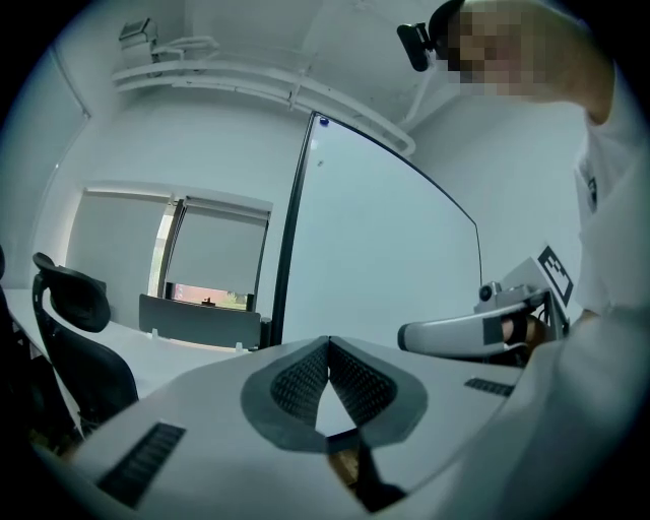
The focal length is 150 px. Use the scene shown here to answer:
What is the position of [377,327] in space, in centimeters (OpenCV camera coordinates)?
(12.4, 16.2, 34.0)

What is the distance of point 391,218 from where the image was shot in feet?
1.292

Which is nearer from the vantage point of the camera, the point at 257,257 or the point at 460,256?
the point at 460,256

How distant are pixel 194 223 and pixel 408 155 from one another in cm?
211.4

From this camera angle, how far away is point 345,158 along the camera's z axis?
0.353 metres

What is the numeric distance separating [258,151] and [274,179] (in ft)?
0.946

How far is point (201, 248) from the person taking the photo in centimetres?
93.3

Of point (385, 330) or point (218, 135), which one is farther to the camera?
point (218, 135)

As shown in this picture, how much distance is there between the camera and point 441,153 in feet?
4.059

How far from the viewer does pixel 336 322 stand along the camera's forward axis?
29.8 centimetres

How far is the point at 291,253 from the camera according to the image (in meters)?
0.276

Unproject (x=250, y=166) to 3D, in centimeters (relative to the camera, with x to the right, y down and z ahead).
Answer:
(-56.4, -70.9, 97.9)

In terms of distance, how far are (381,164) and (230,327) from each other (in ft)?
3.620

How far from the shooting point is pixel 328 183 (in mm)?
324

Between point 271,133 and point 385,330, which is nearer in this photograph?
point 385,330

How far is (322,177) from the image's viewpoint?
1.048ft

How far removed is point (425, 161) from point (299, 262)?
2041 mm

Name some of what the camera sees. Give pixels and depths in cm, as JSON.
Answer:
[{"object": "board", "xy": [375, 254], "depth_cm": 35.7}]
